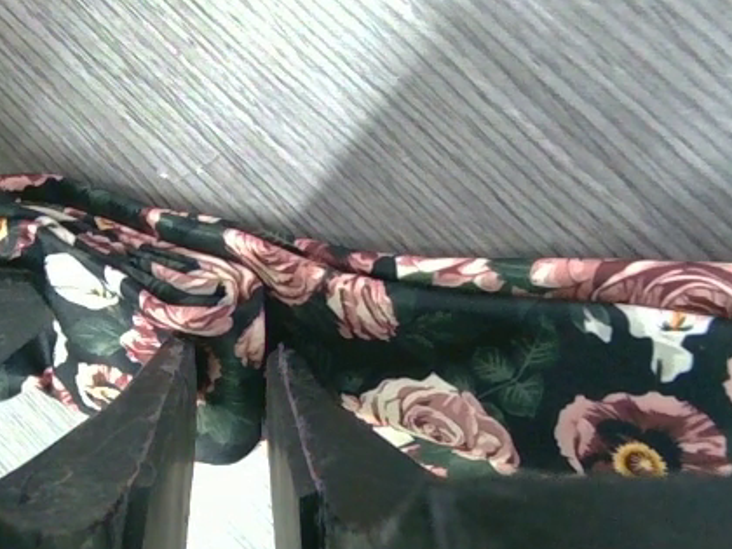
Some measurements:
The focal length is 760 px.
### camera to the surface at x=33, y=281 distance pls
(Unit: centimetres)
Its depth is about 14.4cm.

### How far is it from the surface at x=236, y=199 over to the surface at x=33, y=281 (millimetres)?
Roughly 45mm in a straight line.

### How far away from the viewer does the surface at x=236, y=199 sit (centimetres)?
14.2cm or so.

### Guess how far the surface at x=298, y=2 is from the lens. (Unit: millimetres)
I'd estimate 121mm.

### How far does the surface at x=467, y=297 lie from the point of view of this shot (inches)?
4.7in or so.

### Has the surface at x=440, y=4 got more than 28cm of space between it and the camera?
nope

